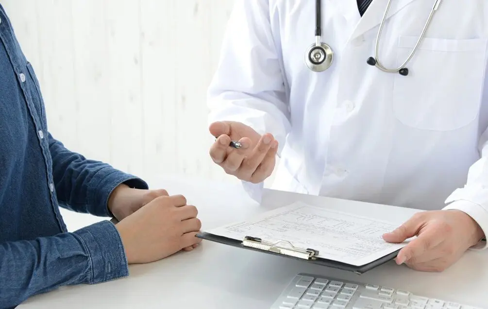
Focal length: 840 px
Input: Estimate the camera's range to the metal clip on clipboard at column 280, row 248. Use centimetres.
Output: Approximately 115.0 centimetres.
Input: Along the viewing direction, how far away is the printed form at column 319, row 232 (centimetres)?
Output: The depth is 126.6 centimetres.
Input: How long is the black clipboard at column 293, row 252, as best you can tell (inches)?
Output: It comes to about 10.6 inches.
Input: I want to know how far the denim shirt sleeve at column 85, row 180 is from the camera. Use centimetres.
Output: The denim shirt sleeve at column 85, row 180 sits about 146.2 centimetres away.
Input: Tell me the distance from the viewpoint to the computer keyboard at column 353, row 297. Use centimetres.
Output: Roughly 112.1 centimetres from the viewpoint.
